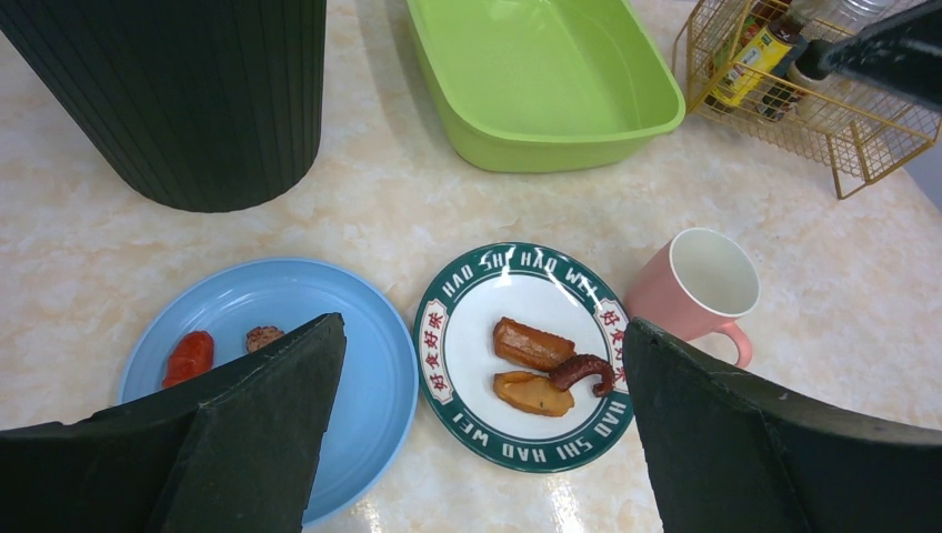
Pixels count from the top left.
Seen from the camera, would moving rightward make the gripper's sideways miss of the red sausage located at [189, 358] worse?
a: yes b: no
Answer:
a
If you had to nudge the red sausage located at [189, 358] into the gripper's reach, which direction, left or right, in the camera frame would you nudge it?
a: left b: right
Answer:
b
